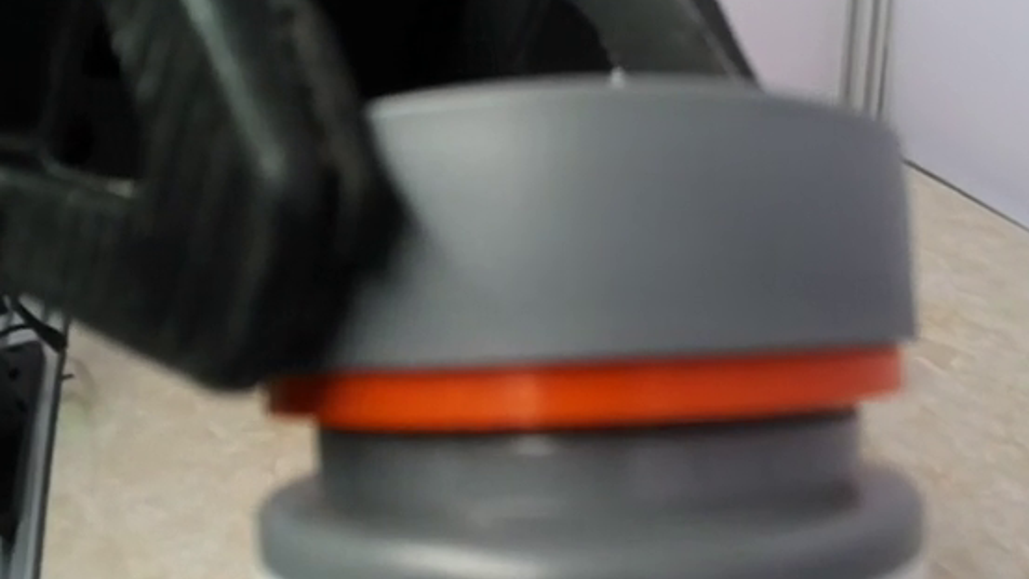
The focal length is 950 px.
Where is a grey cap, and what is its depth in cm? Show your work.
Pixel: (592, 220)
Opposite edges: (607, 83), (619, 359)
Size in pixels = sqrt((619 - 607)**2 + (359 - 83)**2) = 276 px
True size ~ 1.5 cm
Distance from the camera = focal length * true size / size in pixels = 950 * 1.5 / 276 = 5.2 cm
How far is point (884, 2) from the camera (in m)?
0.848
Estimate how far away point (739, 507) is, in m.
0.056
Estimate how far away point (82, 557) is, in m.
0.431
